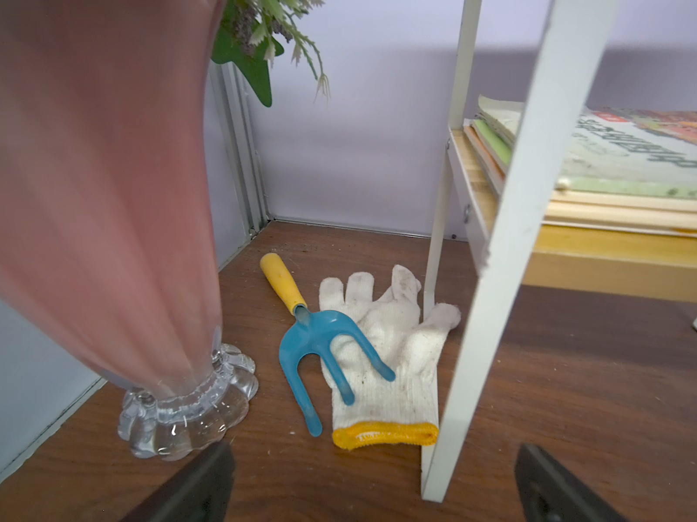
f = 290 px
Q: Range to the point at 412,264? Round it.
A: 0.38 m
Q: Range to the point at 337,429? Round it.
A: 0.20 m
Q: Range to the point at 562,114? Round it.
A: 0.06 m
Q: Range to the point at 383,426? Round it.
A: 0.19 m
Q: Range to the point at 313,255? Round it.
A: 0.42 m
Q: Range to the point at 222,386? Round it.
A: 0.23 m
